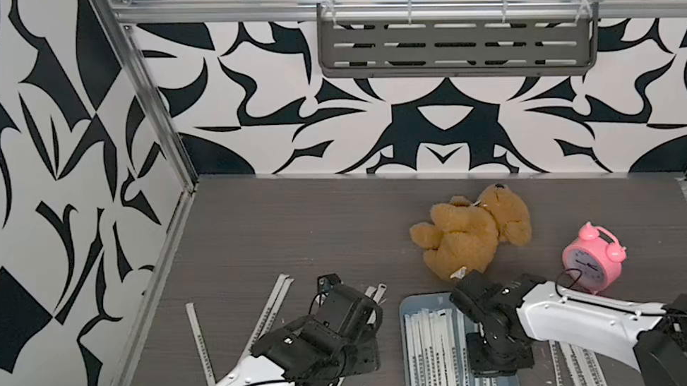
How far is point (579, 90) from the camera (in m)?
1.114
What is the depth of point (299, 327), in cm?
65.9
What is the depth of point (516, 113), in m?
1.151
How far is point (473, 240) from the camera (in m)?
0.988
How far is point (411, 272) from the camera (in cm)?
106.4
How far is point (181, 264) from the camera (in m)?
1.088
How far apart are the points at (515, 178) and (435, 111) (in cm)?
27.0
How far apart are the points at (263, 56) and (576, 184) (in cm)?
73.5
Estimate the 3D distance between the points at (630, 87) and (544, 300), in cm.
65.5
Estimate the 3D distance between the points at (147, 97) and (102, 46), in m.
0.128
